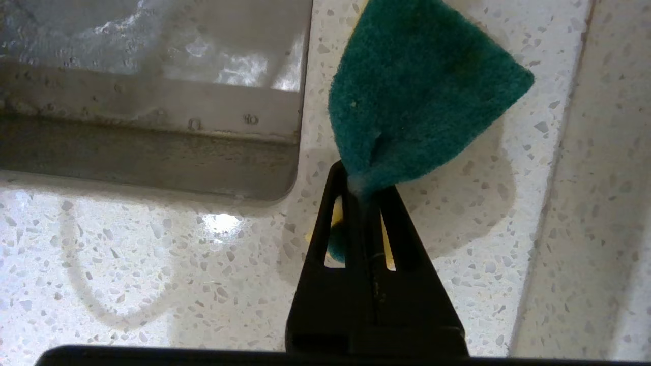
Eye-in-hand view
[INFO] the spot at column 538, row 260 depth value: 12.5 cm.
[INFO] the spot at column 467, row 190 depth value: 12.5 cm.
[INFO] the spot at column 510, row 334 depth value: 13.0 cm.
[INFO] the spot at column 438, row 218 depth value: 12.6 cm.
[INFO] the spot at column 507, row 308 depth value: 12.9 cm.
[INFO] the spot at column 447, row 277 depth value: 12.9 cm.
